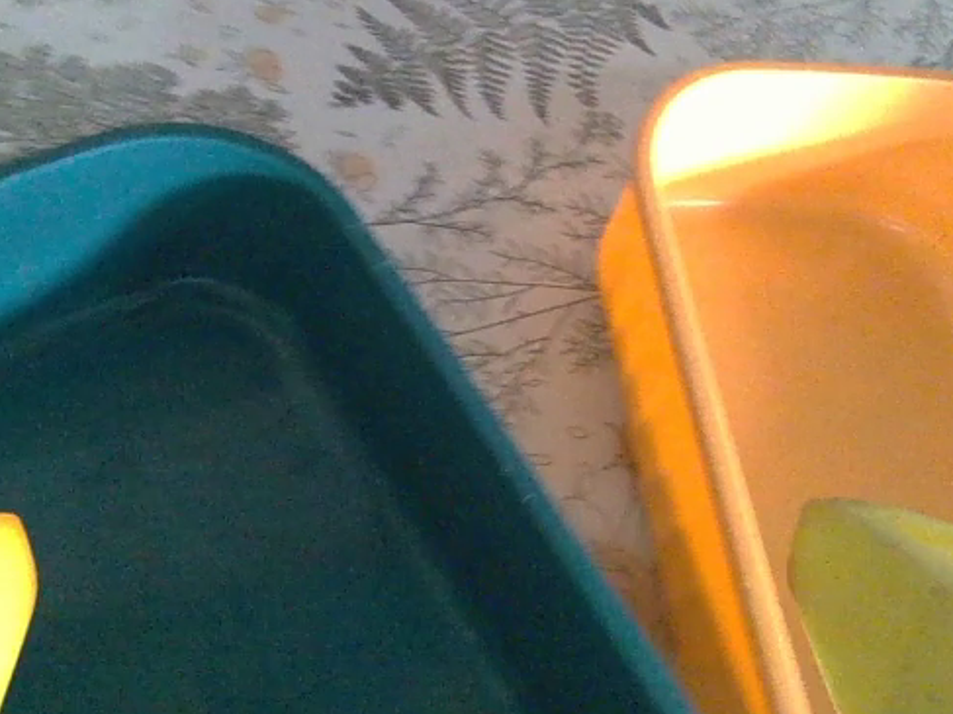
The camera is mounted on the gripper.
[INFO] the orange bin at 818,286 camera distance (mm): 269
[INFO] the teal bin at 55,220 left/right of gripper: left
[INFO] the orange bin at 818,286 side relative to gripper (left/right): right
[INFO] the teal bin at 55,220 depth along approach from the fingertips (mm): 106
